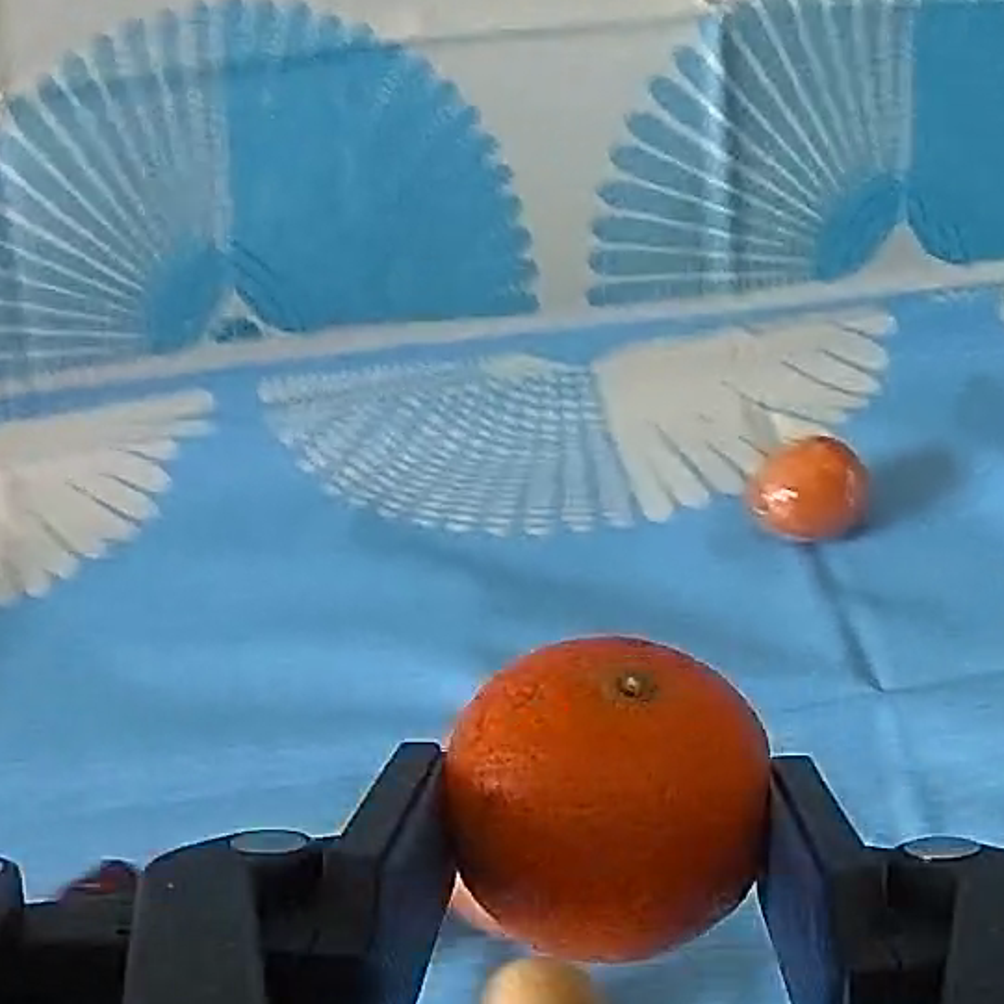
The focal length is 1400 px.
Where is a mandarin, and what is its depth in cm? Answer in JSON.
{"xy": [604, 776], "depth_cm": 12.5}
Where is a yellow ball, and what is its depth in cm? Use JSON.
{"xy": [542, 1003], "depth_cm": 31.5}
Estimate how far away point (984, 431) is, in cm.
51.6
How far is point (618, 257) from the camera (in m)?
0.611
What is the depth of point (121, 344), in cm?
60.0
